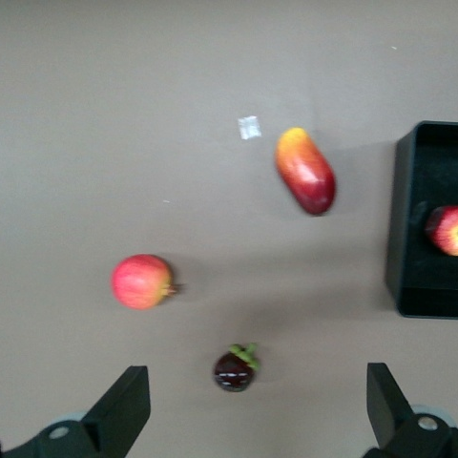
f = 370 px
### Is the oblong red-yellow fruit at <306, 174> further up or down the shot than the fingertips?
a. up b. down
a. up

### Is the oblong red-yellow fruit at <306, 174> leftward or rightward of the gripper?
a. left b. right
b. right

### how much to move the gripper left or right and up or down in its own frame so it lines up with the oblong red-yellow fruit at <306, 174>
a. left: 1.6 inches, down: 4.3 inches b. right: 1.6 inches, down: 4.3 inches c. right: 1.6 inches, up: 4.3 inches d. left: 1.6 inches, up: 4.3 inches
c. right: 1.6 inches, up: 4.3 inches

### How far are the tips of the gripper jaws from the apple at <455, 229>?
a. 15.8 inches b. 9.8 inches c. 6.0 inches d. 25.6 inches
a. 15.8 inches

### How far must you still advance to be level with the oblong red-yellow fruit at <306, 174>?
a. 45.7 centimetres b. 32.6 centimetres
b. 32.6 centimetres

